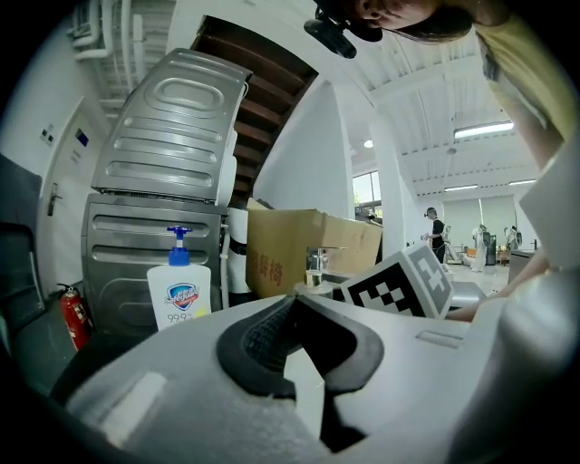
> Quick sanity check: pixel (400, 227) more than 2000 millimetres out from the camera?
no
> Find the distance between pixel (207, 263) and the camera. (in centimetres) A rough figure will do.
43 centimetres
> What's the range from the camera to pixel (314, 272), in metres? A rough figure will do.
0.23 metres
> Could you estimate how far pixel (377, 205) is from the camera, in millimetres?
5681 millimetres
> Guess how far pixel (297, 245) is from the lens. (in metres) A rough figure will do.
0.43 metres
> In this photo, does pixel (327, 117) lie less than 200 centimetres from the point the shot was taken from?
yes
